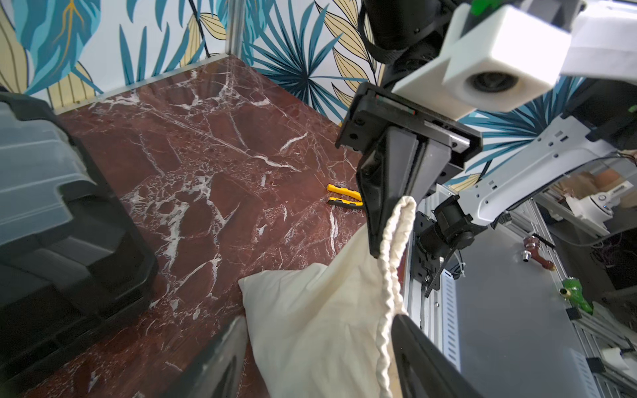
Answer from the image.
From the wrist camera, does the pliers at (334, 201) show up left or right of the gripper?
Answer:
right
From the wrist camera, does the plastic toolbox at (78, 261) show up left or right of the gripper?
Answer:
left
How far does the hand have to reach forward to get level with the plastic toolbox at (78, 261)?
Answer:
6 centimetres
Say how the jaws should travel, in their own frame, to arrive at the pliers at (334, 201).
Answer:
4 centimetres right, 15 centimetres down and 40 centimetres forward
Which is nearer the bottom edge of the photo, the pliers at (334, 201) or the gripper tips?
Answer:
the gripper tips
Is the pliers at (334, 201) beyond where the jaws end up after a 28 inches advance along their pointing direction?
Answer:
no
